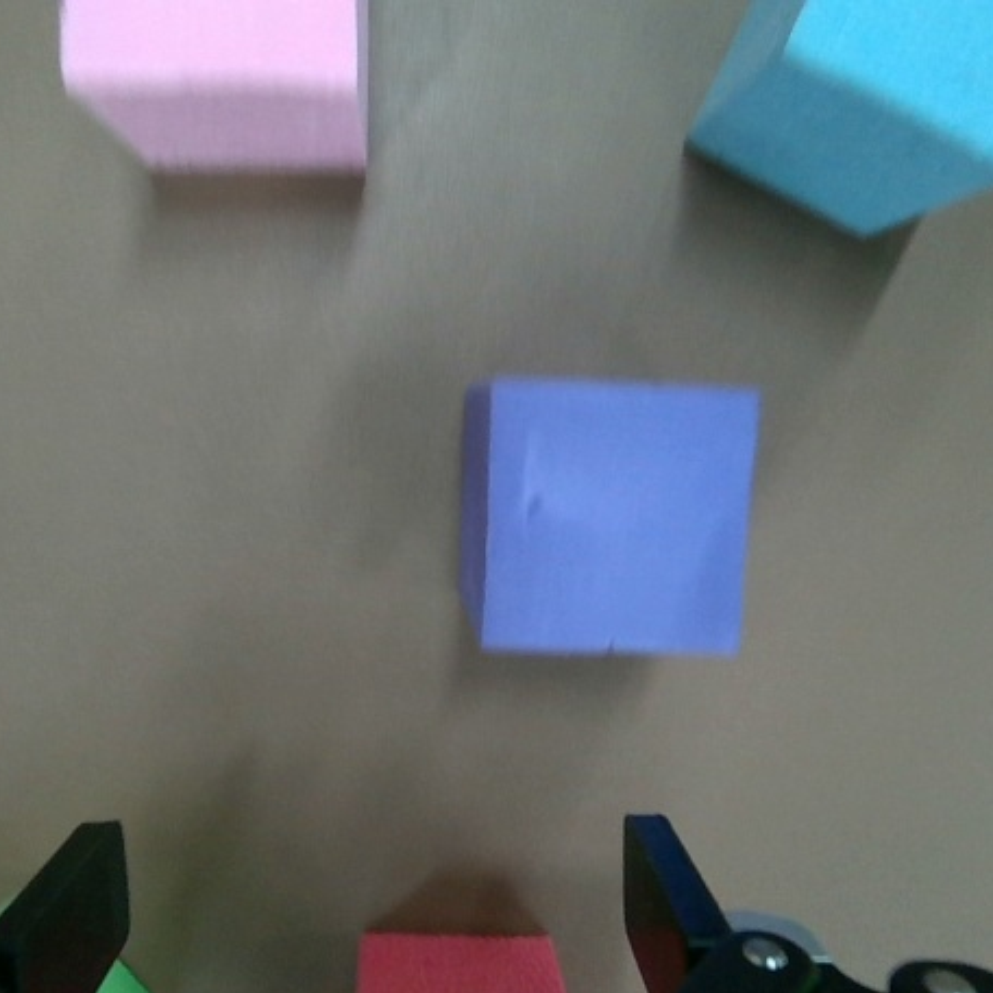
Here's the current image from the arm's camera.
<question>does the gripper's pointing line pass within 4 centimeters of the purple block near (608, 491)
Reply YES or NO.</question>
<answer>NO.</answer>
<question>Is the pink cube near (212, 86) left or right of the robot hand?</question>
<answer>Left.</answer>
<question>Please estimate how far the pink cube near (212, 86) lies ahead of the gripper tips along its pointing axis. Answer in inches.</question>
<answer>1 inch.</answer>
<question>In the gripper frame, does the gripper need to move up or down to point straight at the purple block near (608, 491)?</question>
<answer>Move the gripper up.</answer>
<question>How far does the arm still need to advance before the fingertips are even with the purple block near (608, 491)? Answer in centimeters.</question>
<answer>3 centimeters.</answer>
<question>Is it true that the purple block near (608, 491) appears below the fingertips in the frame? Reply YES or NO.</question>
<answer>NO.</answer>
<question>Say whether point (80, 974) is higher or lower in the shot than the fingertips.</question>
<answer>In the shot, point (80, 974) appears lower than the fingertips.</answer>
